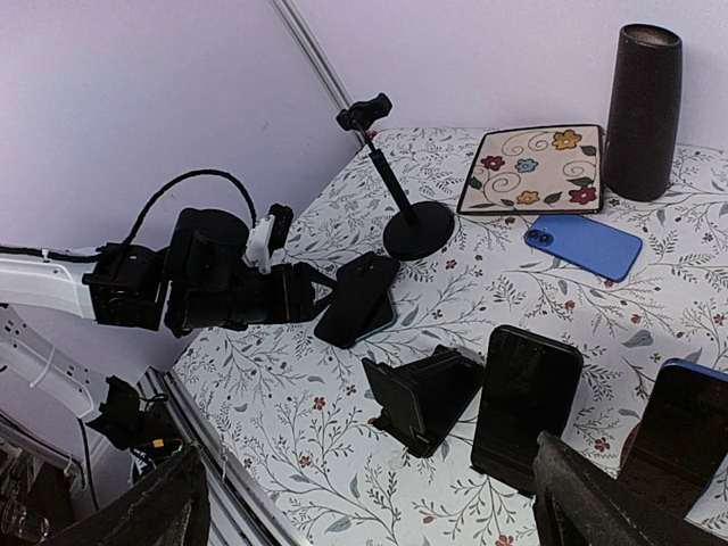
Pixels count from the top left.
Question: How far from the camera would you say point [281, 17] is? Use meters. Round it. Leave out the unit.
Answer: 0.71

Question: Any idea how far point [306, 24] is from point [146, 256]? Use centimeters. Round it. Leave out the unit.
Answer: 67

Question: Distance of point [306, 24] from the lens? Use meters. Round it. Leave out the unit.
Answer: 0.73

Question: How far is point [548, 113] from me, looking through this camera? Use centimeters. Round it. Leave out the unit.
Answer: 57

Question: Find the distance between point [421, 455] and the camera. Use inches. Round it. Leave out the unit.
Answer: 14

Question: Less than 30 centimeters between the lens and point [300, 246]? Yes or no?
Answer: no

